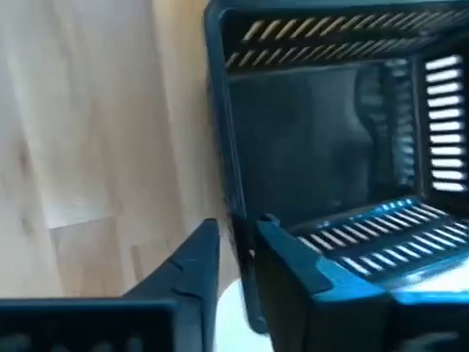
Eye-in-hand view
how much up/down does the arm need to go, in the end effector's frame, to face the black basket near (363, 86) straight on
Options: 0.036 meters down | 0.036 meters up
0.036 meters up
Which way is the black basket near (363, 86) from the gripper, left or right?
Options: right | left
right
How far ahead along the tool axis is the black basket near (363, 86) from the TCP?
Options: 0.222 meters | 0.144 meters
0.144 meters
